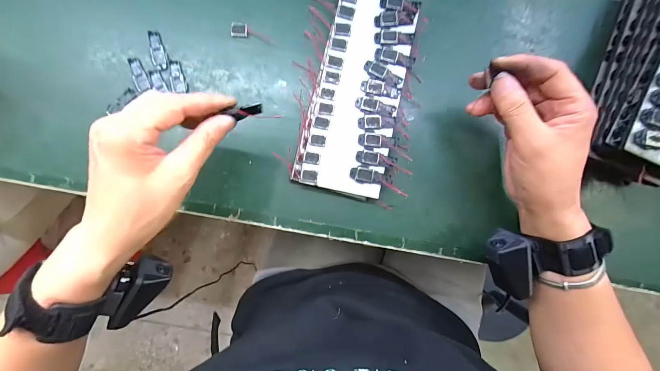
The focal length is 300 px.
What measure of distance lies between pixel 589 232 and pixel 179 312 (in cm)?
111.3

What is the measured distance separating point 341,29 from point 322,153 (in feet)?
0.413

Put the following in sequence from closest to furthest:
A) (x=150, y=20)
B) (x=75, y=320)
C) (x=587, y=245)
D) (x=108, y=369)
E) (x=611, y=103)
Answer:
(x=75, y=320)
(x=587, y=245)
(x=611, y=103)
(x=150, y=20)
(x=108, y=369)

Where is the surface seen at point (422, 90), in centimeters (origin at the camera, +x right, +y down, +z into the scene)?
(9.7, -10.0, 31.9)

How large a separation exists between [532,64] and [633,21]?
0.177 metres

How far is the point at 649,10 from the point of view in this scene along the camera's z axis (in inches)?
11.30

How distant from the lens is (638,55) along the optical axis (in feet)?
0.917

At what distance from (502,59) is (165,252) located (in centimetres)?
108.9

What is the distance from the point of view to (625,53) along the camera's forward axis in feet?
0.963

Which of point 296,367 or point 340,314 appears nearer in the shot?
point 296,367

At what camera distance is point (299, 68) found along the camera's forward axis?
1.040 feet

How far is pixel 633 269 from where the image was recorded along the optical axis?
2.084 feet

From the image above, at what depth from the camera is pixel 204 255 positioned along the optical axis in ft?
3.357

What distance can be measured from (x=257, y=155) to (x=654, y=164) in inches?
14.00

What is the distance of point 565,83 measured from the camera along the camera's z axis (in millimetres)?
229

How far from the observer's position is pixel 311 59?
312 mm

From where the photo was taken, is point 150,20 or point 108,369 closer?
point 150,20

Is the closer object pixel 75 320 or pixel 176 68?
pixel 75 320

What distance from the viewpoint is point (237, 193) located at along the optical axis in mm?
318

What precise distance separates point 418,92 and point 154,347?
3.801ft

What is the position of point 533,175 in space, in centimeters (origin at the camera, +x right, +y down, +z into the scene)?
(15.8, -0.8, 23.7)

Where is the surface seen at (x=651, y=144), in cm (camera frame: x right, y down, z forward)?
(26.5, -3.4, 25.1)

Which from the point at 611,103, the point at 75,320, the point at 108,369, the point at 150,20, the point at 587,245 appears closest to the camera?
the point at 75,320
